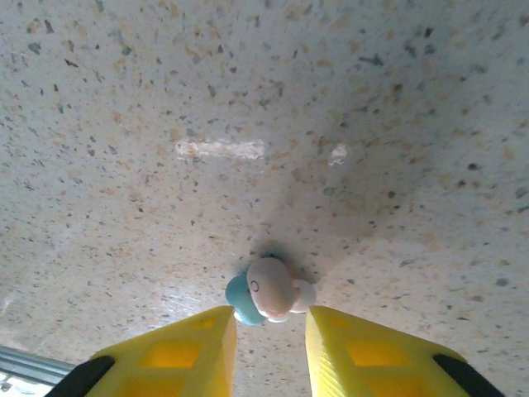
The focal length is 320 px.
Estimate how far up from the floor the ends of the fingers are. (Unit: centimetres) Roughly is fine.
About 3 cm.

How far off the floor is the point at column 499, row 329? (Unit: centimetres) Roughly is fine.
About 0 cm.

